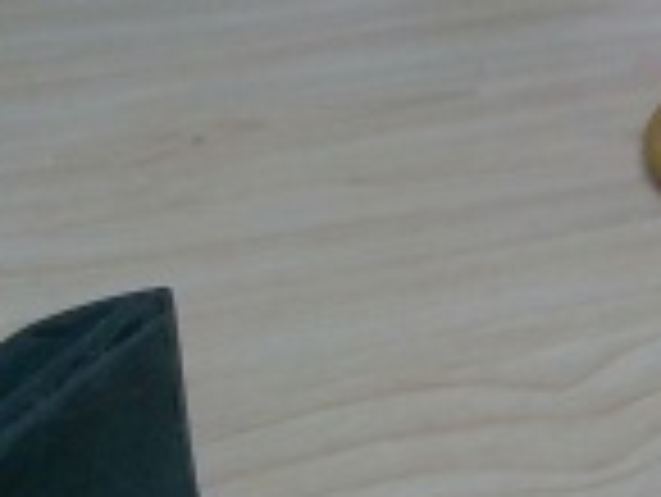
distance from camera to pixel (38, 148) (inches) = 13.1
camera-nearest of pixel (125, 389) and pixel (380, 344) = pixel (125, 389)
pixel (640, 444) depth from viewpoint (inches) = 7.3
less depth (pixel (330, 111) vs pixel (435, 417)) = pixel (435, 417)
